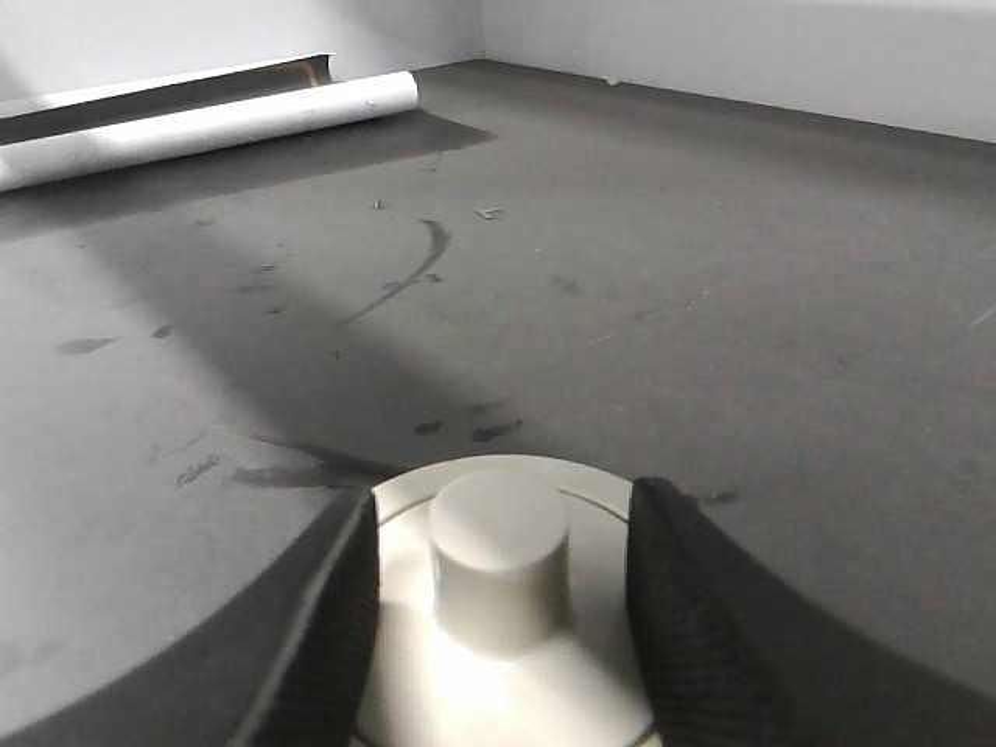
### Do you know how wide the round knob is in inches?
0.8

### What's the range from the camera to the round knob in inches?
4.6

